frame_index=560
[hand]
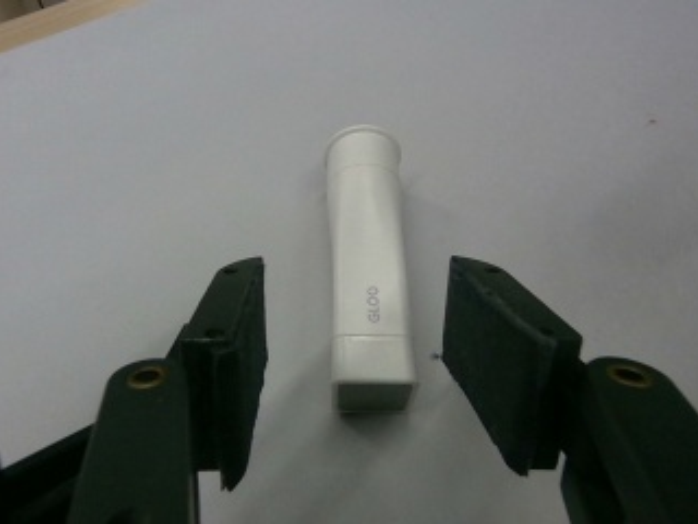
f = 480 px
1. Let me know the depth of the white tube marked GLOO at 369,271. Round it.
13 cm
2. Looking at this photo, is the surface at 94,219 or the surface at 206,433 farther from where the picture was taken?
the surface at 94,219
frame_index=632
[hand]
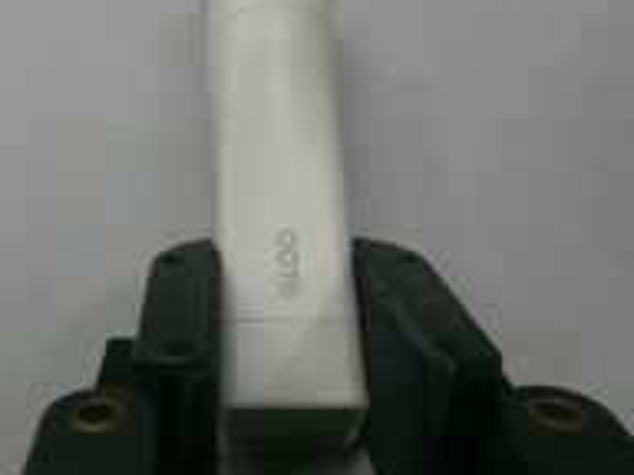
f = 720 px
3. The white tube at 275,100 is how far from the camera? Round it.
10 cm
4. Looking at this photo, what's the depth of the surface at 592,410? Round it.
7 cm
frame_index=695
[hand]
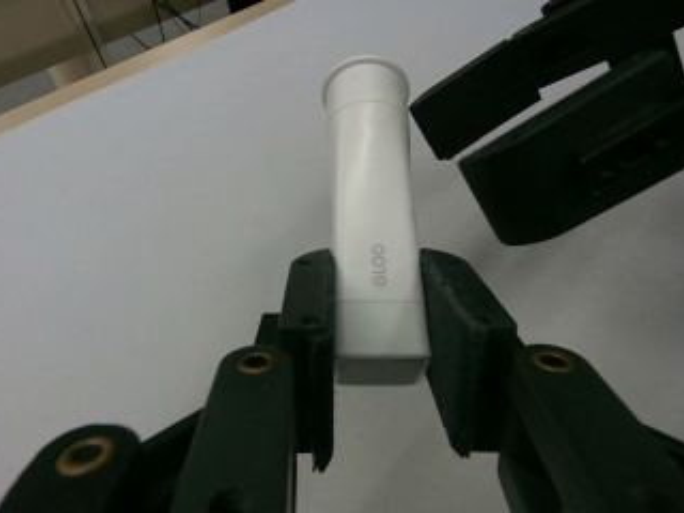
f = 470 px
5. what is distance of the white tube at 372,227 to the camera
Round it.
9 cm
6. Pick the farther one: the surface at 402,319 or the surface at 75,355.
the surface at 75,355
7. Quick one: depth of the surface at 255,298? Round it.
20 cm
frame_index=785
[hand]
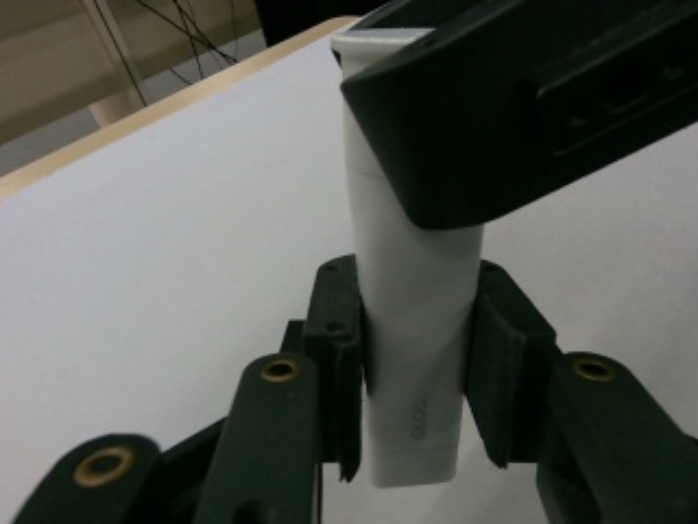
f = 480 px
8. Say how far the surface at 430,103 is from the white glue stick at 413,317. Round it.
4 cm
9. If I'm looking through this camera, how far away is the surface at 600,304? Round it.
19 cm
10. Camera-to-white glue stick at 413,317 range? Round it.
8 cm
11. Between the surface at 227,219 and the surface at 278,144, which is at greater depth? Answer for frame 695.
the surface at 278,144
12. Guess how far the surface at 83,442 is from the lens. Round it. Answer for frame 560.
6 cm
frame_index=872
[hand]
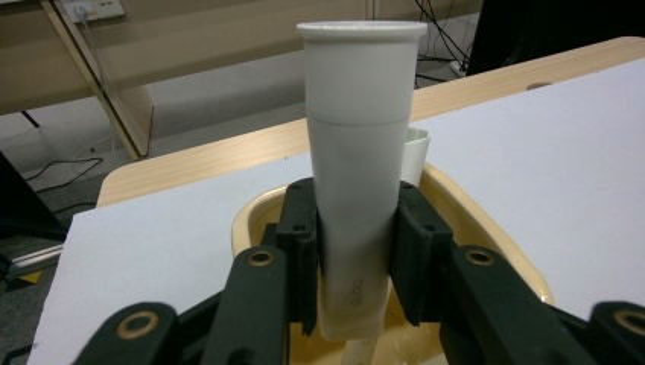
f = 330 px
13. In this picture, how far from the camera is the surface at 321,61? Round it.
7 cm
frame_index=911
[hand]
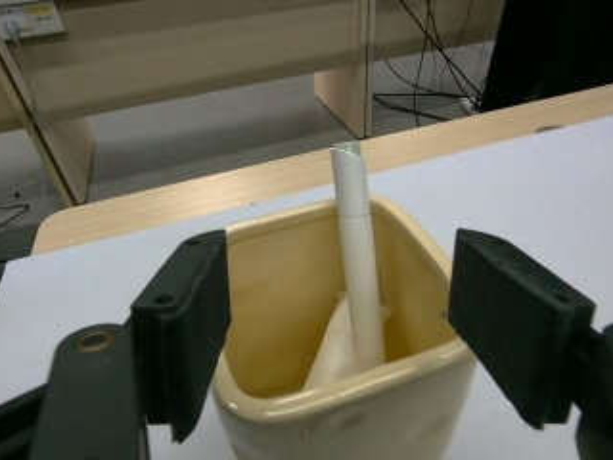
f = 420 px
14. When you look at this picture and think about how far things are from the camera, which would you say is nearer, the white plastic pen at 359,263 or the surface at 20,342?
the white plastic pen at 359,263
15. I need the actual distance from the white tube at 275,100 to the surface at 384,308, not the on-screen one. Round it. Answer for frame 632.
3 cm
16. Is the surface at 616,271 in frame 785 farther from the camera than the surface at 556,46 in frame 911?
nope
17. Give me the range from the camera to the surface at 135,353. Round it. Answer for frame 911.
7 cm
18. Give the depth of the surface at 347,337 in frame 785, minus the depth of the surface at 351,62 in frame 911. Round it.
-155 cm
